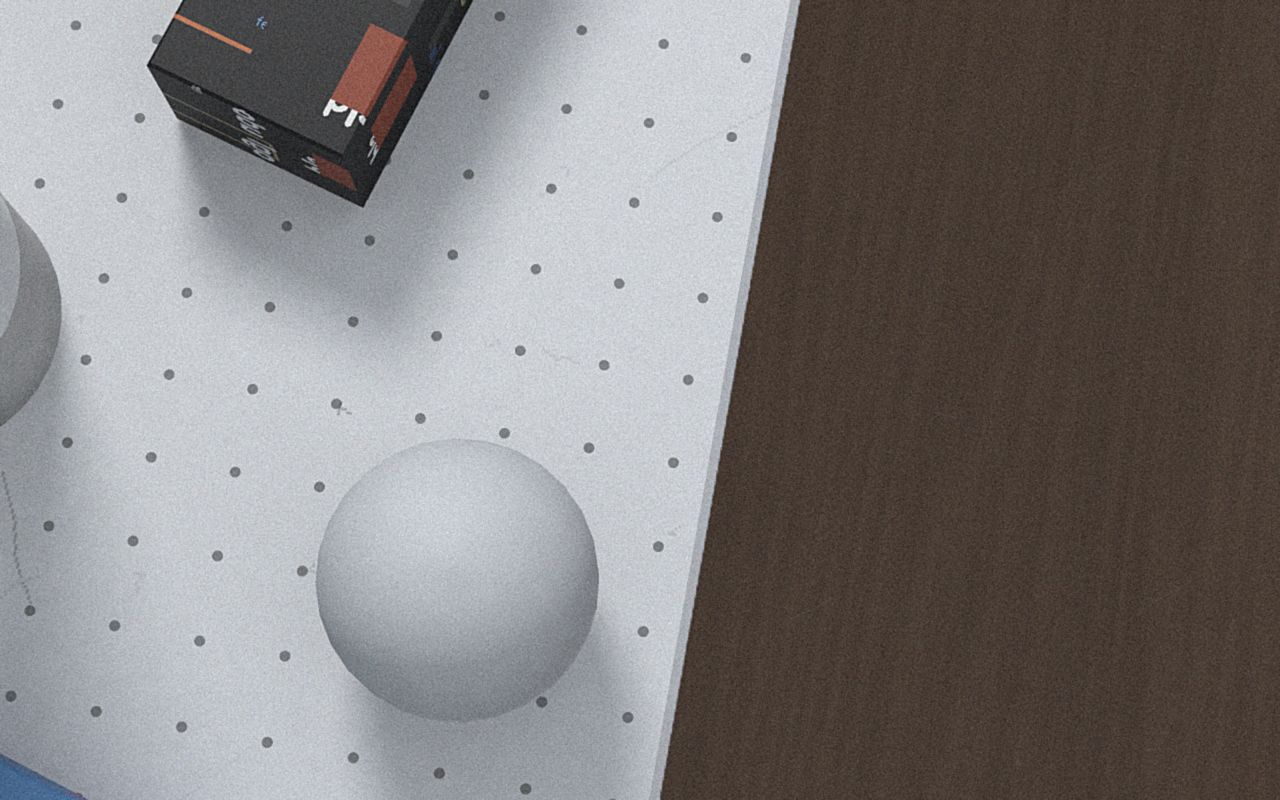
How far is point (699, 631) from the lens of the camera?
4.833 feet

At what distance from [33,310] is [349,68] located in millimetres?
82

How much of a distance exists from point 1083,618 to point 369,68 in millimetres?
973

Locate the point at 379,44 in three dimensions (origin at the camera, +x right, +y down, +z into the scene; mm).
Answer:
(-53, -73, 565)

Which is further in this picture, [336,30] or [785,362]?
[785,362]

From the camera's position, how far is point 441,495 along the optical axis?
531 millimetres

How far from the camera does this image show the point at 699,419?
0.589m

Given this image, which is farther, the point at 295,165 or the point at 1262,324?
the point at 1262,324

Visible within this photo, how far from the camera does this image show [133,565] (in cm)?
58.3

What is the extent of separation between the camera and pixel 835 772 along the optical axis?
4.784 feet

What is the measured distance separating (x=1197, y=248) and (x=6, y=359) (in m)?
1.049

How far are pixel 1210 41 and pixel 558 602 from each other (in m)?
1.083

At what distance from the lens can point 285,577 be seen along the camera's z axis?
1.911 feet

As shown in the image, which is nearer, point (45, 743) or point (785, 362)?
point (45, 743)

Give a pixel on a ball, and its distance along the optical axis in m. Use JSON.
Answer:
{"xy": [457, 580], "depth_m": 0.525}

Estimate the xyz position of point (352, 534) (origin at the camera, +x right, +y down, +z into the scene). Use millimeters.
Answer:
(-56, 26, 535)

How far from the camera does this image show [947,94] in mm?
1531

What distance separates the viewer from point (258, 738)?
57.6 centimetres
